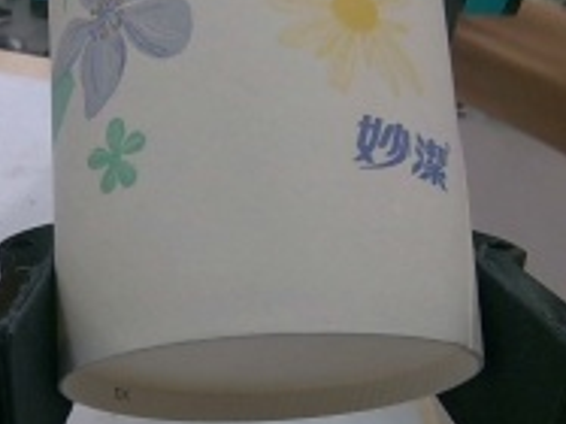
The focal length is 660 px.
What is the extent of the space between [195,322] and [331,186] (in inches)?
0.73

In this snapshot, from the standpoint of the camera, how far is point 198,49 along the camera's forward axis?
0.07 metres

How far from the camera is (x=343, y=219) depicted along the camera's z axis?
0.07 metres

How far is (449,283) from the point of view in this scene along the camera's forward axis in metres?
0.07

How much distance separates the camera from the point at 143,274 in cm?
6.3

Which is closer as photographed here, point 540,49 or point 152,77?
point 152,77

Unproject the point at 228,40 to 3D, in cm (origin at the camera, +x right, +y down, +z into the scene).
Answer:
(-0.6, -1.7, 6.8)

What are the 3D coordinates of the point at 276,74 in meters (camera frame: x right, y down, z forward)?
(-0.001, -0.013, 0.067)

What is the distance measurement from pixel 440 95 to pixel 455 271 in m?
0.02

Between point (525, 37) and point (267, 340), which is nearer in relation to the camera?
point (267, 340)

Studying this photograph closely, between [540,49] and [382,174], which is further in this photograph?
[540,49]

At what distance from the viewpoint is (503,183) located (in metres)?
2.31

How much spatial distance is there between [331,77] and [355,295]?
22 mm

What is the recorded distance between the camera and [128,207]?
0.07 meters

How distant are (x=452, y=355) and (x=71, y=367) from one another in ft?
0.13

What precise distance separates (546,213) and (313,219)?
7.367 ft

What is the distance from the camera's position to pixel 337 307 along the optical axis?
0.06 meters

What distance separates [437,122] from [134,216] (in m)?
0.03

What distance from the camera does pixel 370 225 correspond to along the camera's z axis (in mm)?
66

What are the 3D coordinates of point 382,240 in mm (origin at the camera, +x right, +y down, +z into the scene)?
(9, 3, 66)

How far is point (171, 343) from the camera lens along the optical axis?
6.1 cm
